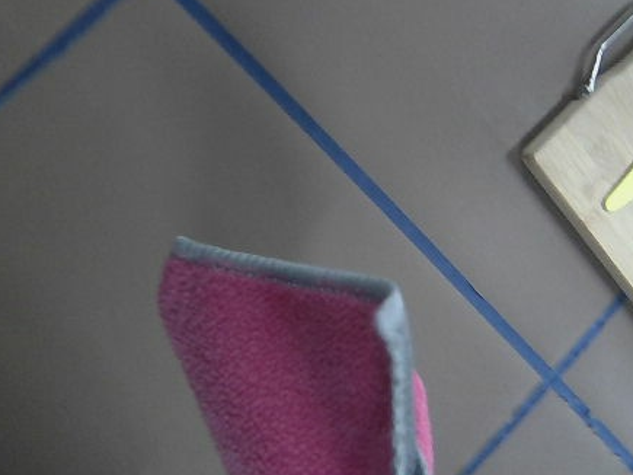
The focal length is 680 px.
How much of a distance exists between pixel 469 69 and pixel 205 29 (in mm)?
174

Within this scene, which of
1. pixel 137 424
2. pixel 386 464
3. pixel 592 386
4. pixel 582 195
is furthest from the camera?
pixel 592 386

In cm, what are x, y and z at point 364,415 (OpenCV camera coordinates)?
(1.3, 5.0, 18.9)

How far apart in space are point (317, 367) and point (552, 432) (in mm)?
376

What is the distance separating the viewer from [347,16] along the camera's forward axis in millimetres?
425

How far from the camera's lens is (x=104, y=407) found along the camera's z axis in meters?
0.426

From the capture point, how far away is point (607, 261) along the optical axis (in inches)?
19.07

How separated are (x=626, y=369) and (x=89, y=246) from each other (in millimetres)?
401

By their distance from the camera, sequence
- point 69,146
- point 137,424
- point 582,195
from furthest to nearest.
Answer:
1. point 582,195
2. point 137,424
3. point 69,146

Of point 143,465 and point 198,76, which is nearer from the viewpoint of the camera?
point 198,76

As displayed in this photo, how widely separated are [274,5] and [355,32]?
0.177ft

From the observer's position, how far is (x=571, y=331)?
1.632 feet

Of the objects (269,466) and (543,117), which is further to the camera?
(543,117)

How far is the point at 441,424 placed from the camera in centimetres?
48.4

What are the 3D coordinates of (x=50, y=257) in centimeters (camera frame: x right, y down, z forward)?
(-15.5, 1.1, 40.6)

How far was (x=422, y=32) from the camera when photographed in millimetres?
437

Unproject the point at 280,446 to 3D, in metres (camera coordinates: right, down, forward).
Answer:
(-0.010, 0.061, 0.199)

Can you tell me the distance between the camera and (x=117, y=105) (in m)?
0.402

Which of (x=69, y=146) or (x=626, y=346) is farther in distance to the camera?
(x=626, y=346)

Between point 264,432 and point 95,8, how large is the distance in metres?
0.290

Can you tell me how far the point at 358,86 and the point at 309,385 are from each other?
277 millimetres

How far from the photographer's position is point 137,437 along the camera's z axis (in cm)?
43.4

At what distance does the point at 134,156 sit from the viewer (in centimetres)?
40.8
